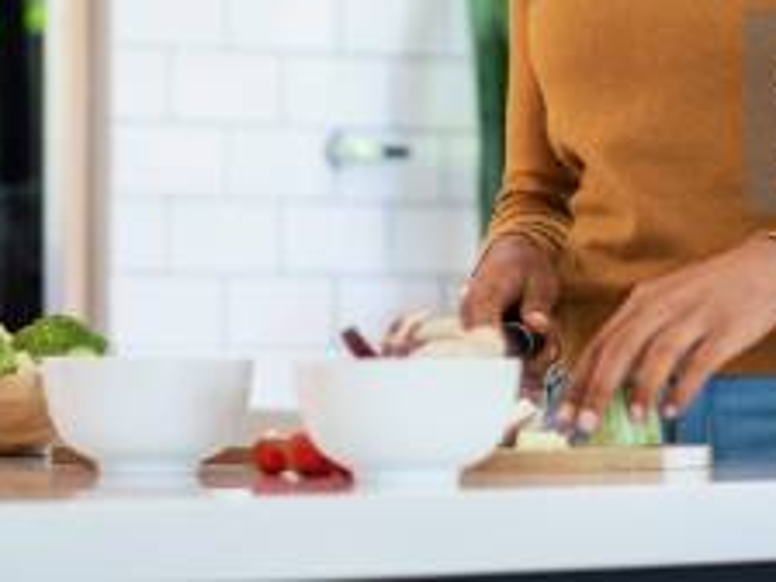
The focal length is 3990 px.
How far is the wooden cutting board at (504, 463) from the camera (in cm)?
219.7
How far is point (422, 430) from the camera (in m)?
2.04
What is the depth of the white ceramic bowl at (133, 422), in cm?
214.5
